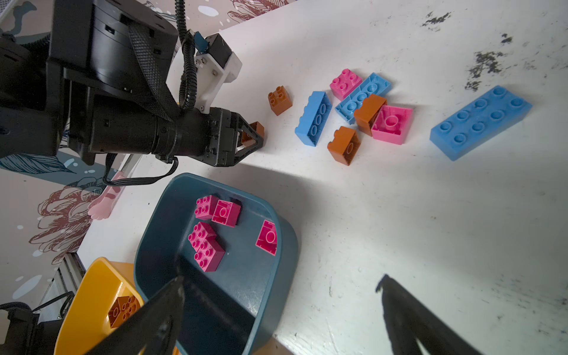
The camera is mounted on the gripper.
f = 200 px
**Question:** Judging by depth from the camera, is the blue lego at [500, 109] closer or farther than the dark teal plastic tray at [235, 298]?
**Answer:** closer

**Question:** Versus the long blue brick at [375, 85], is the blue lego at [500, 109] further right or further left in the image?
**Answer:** right

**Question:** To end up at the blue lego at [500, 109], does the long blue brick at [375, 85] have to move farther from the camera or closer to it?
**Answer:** closer

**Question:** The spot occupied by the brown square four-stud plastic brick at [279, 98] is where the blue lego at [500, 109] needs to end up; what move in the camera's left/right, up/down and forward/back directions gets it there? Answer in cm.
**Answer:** 20 centimetres to the left, 6 centimetres up, 15 centimetres forward

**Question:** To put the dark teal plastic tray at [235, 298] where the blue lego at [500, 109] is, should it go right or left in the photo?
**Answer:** right

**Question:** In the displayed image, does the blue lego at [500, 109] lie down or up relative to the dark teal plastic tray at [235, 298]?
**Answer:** up

